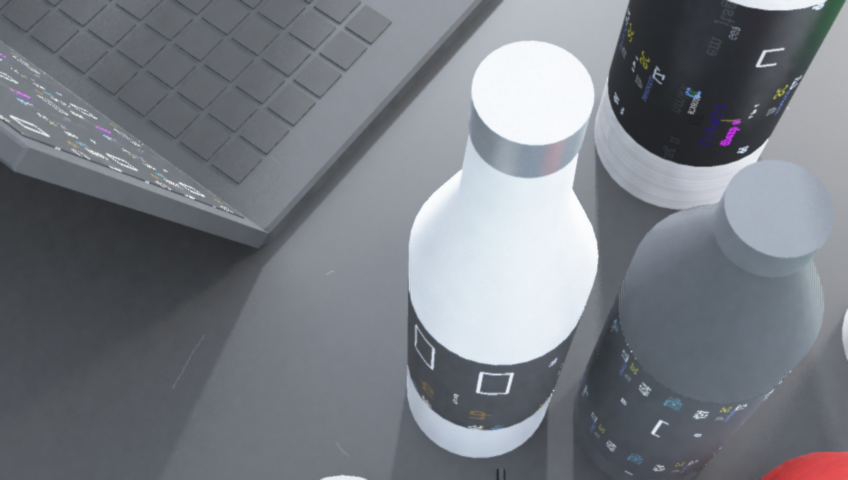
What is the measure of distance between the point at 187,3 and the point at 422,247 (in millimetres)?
260

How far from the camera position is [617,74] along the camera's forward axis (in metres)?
0.49

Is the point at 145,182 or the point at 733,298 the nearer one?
the point at 733,298

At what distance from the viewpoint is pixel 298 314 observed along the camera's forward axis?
51.0 cm

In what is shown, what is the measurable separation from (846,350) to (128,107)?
1.106 feet

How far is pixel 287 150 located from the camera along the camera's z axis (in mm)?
532

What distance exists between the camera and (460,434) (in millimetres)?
459

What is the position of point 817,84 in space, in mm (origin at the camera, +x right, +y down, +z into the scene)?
(190, -75, 566)

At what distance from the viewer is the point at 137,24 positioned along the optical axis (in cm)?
56.0

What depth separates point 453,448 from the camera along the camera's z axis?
47.9cm

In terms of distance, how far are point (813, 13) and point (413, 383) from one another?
0.652ft

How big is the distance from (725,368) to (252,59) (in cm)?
28.8

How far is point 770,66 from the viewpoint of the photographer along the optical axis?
43.2 centimetres

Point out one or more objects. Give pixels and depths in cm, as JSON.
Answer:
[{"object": "bottle", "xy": [502, 257], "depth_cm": 33.5}]

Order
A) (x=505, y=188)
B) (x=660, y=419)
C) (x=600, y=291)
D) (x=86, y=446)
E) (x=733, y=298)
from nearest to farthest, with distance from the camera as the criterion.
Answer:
(x=505, y=188), (x=733, y=298), (x=660, y=419), (x=86, y=446), (x=600, y=291)

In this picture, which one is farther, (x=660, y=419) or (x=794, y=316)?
(x=660, y=419)

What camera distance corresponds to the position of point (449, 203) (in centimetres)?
34.3

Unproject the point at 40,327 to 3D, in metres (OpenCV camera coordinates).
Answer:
(-0.165, 0.038, 0.506)
